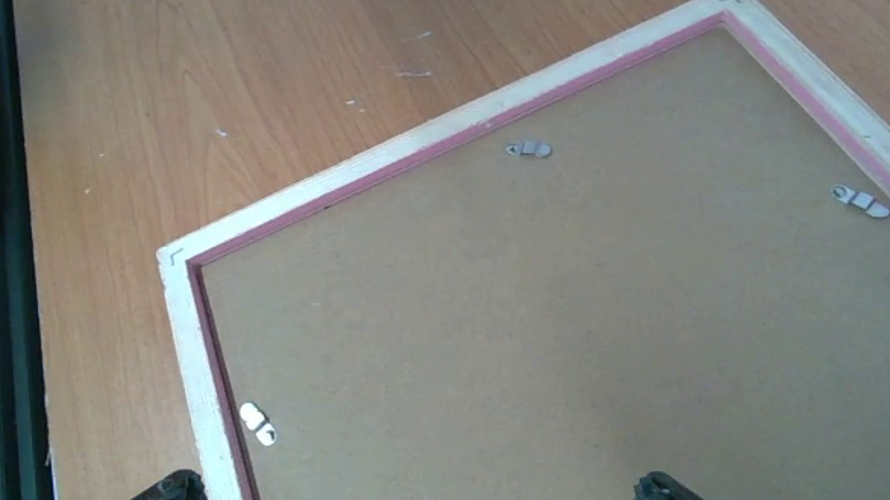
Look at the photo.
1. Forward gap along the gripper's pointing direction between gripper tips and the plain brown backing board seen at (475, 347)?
15.7 cm.
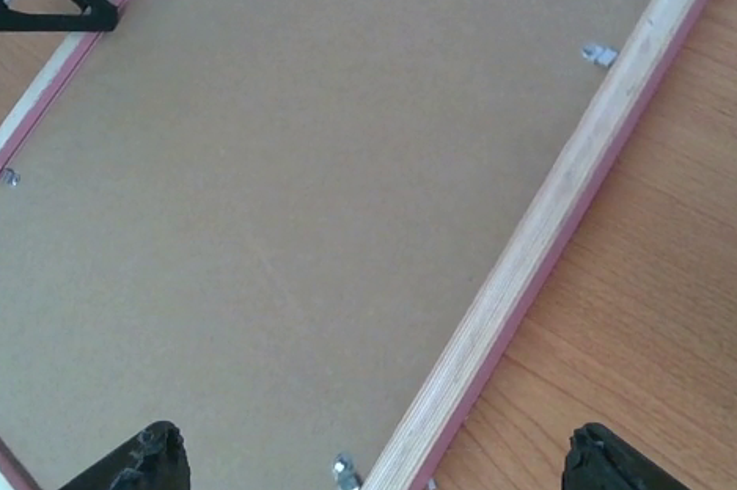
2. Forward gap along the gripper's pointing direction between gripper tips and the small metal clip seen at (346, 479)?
10.1 cm.
